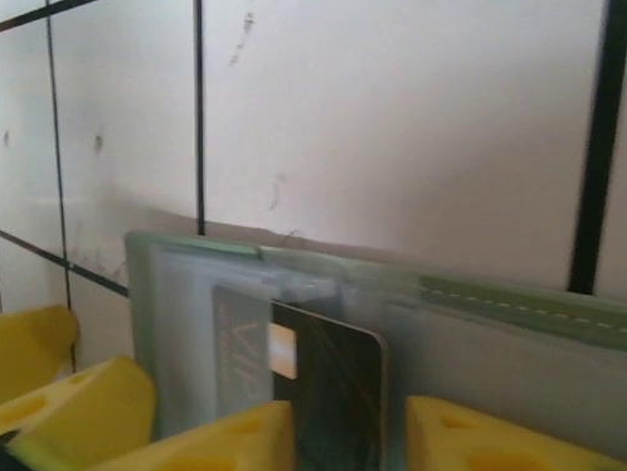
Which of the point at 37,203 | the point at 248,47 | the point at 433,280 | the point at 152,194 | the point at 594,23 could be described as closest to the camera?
the point at 594,23

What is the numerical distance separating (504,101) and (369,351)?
0.170ft

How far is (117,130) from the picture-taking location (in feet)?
0.554

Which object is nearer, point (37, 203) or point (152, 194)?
point (152, 194)

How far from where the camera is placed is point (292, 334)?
0.371ft

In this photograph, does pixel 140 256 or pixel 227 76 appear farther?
pixel 140 256

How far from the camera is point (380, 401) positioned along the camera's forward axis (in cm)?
9.6

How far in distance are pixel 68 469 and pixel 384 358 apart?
71 millimetres

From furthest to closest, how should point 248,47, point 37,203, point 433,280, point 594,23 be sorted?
point 37,203 > point 248,47 > point 433,280 > point 594,23

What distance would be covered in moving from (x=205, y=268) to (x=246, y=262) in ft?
0.059

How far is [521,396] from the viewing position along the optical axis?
3.22 inches

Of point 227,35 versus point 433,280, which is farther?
point 227,35

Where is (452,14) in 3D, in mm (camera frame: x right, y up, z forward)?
(24, 37, 83)

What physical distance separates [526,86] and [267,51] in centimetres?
6.2

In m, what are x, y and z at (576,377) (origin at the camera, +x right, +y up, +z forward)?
(0.041, -0.022, 0.075)

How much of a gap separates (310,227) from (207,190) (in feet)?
0.130

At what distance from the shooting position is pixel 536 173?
0.251 ft

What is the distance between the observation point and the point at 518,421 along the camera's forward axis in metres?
0.082

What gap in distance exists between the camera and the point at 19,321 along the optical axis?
0.204 meters

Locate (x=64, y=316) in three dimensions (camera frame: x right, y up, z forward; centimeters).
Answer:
(-10.5, -3.4, 21.4)

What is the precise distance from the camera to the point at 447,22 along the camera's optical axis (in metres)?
0.084

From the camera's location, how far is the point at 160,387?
0.168 metres

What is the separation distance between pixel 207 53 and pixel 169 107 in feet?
0.076
